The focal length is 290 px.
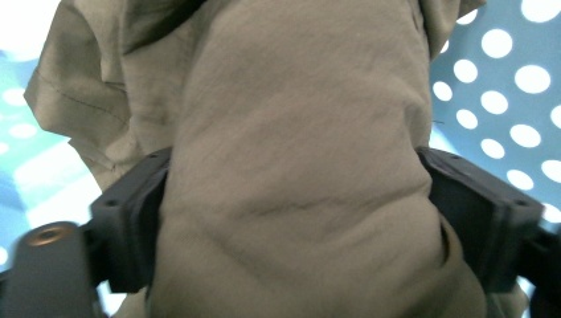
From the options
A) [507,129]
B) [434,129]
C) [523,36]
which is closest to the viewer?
[523,36]

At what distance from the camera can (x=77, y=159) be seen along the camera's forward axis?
0.479 feet

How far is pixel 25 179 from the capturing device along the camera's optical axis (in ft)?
0.478

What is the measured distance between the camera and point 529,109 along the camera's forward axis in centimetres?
9.1

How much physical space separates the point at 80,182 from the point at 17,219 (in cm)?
3.2

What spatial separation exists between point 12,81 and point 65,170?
0.050 metres

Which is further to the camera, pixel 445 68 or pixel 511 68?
pixel 445 68

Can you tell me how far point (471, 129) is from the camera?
0.378 feet

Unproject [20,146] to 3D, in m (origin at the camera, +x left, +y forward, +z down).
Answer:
(0.126, 0.138, -0.006)

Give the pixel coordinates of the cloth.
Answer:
(290,100)

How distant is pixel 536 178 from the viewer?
0.334 ft

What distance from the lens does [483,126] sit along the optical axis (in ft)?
0.359

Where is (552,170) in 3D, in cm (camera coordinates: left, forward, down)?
(-9.1, 9.5, 0.4)

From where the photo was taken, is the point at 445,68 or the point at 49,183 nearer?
the point at 445,68

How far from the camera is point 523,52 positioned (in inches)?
3.27

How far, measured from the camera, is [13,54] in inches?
3.88

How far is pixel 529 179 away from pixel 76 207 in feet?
0.649
